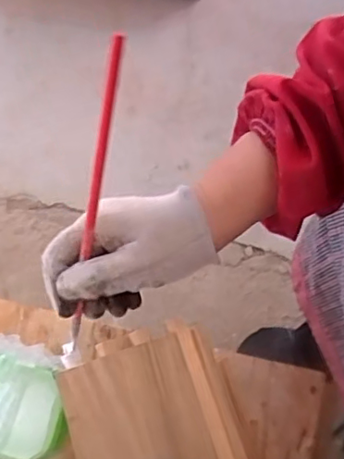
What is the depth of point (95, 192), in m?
0.366
